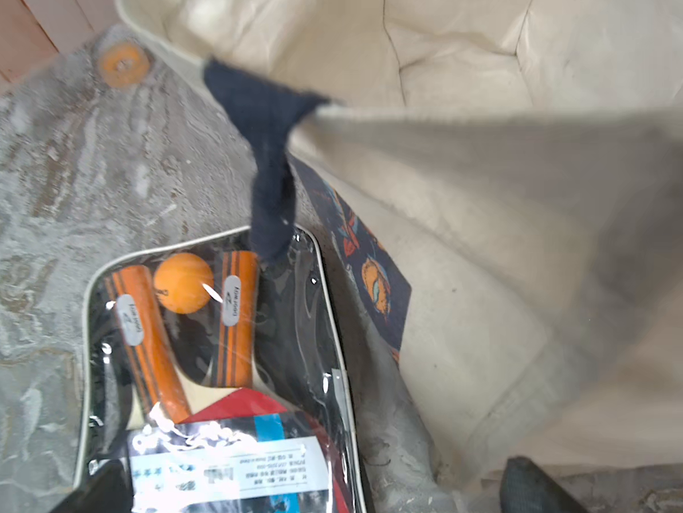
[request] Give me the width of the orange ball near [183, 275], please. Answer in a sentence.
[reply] That'd be about 3.7 cm.
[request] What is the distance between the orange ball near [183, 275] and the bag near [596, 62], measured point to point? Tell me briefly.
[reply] Estimated: 31.4 cm.
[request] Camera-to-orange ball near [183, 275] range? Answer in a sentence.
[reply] It's about 26.6 cm away.
